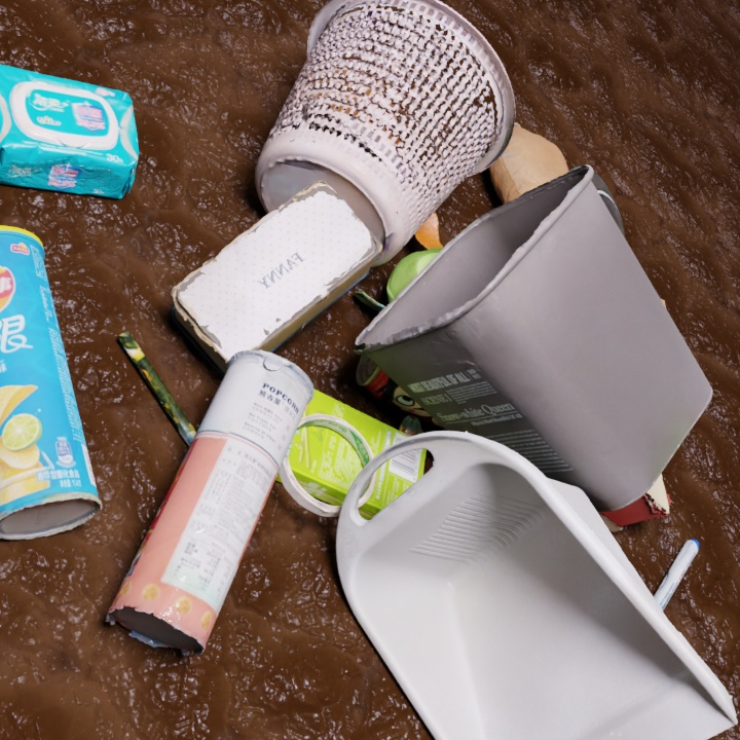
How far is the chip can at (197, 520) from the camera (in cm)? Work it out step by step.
Opposite edges: (289, 360), (150, 645)
True size across the view ~ 22.7 cm
Apparent size = sqrt((289 - 150)**2 + (645 - 360)**2) = 317 px
Focal length ~ 940 px
Depth = focal length * true size / apparent size = 940 * 22.7 / 317 = 67.3 cm
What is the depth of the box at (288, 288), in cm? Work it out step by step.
Opposite edges: (195, 339), (355, 214)
True size across the view ~ 17.0 cm
Apparent size = sqrt((355 - 195)**2 + (339 - 214)**2) = 203 px
Depth = focal length * true size / apparent size = 940 * 17.0 / 203 = 78.7 cm
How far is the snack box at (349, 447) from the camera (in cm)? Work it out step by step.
Opposite edges: (299, 420), (417, 479)
True size across the view ~ 11.2 cm
Apparent size = sqrt((417 - 299)**2 + (479 - 420)**2) = 132 px
Depth = focal length * true size / apparent size = 940 * 11.2 / 132 = 79.8 cm
